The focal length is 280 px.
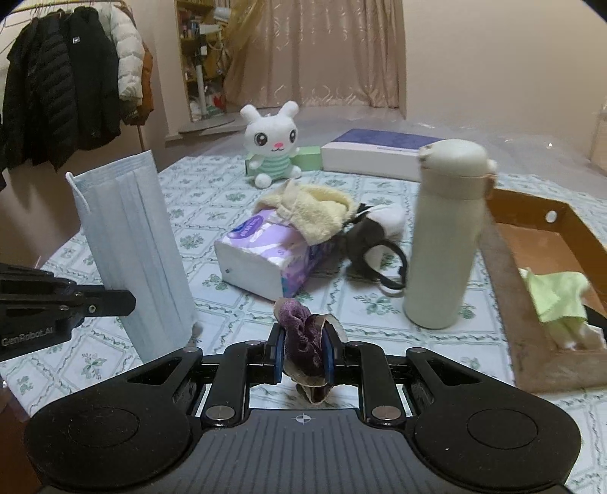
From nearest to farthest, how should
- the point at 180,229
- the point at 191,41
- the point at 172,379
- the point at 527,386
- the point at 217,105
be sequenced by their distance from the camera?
the point at 172,379 < the point at 527,386 < the point at 180,229 < the point at 191,41 < the point at 217,105

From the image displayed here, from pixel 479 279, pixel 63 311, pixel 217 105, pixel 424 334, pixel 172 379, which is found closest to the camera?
pixel 172 379

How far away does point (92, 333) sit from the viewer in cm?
29.0

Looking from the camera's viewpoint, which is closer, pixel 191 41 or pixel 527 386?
pixel 527 386

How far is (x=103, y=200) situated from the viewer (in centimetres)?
14.6

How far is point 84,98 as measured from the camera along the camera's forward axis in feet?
2.236

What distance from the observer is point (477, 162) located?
0.585 feet

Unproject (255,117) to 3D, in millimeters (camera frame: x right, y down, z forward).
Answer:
(-93, -298, 529)

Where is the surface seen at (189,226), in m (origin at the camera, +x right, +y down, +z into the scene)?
(-0.202, -0.065, 0.485)

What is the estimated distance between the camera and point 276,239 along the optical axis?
0.304 metres

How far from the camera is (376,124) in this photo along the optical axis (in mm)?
1099

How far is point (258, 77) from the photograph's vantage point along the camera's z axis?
73.93 inches

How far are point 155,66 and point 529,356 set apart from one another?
2.014m

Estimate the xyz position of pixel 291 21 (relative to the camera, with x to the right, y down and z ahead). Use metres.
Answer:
(-0.073, -1.788, 1.557)

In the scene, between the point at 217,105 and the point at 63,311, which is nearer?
the point at 63,311

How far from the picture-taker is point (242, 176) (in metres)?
0.671

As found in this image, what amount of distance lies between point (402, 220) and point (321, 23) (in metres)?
2.027

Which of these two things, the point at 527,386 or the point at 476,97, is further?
the point at 476,97

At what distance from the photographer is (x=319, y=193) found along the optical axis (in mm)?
361

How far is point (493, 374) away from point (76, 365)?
0.457 metres

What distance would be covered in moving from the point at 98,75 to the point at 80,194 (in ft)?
3.600

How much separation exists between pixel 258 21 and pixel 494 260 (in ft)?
6.044

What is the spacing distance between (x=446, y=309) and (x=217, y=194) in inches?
20.11
